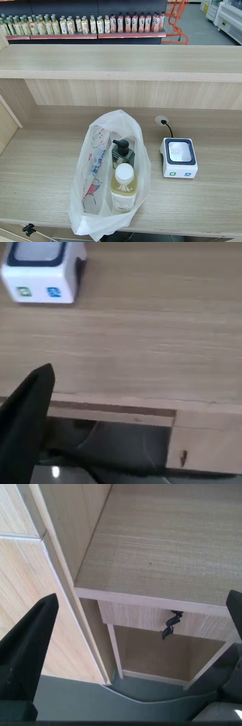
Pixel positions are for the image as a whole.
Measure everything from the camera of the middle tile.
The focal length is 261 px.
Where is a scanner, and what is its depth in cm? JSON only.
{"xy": [43, 274], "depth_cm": 32.0}
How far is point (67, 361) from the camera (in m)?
0.327
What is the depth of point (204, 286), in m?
0.385
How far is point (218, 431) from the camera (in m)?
0.434
